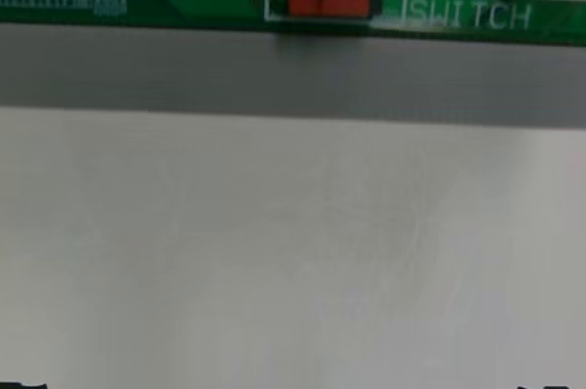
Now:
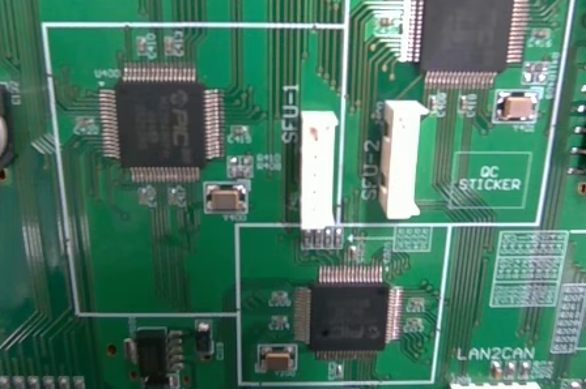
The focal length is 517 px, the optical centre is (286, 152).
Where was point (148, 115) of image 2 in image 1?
out of view
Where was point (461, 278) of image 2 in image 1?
out of view
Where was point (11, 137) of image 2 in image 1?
out of view
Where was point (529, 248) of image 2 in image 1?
out of view
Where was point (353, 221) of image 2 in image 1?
out of view
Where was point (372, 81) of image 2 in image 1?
out of view
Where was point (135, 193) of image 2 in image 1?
out of view
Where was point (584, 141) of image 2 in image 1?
out of view
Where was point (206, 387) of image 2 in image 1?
out of view
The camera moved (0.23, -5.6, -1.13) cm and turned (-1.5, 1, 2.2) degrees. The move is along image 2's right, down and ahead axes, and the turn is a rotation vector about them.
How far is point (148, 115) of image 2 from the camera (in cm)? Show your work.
Match in image 1: out of view, so can't triangulate
Depth ≈ 5.7 cm
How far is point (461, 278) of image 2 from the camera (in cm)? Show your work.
Match in image 1: out of view, so can't triangulate
Depth ≈ 6.5 cm
